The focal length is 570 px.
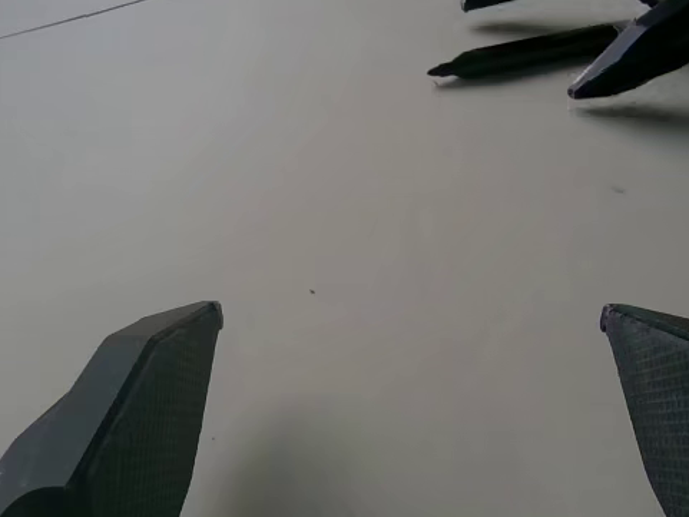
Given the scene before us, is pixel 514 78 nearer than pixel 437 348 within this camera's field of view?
No

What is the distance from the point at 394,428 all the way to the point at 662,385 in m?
0.054

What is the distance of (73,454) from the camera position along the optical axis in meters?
0.058

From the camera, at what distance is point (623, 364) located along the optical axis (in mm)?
94

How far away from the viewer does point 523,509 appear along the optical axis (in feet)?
0.349

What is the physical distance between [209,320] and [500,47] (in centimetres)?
16.8

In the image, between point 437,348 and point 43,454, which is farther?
point 437,348

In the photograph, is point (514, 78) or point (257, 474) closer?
point (257, 474)

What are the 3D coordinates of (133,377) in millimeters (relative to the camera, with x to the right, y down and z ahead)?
(-25, 14, 68)

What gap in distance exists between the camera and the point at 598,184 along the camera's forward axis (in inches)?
6.88

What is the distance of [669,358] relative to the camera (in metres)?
0.080

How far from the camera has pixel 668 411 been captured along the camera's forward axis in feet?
0.262

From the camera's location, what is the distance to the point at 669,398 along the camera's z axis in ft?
0.261

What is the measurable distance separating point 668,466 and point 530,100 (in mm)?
154

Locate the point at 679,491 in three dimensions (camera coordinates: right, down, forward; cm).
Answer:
(4.7, 3.3, 7.6)

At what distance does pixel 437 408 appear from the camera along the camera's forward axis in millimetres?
120

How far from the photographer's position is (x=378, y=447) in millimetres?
114

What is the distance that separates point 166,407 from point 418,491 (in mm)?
57

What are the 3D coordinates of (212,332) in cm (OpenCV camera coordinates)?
(-2.3, 1.3, 9.7)

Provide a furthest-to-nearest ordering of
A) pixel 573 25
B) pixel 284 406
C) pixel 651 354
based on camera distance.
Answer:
pixel 573 25 → pixel 284 406 → pixel 651 354

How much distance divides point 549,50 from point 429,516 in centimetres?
18.3

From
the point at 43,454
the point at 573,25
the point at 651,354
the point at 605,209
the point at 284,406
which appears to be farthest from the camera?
the point at 573,25
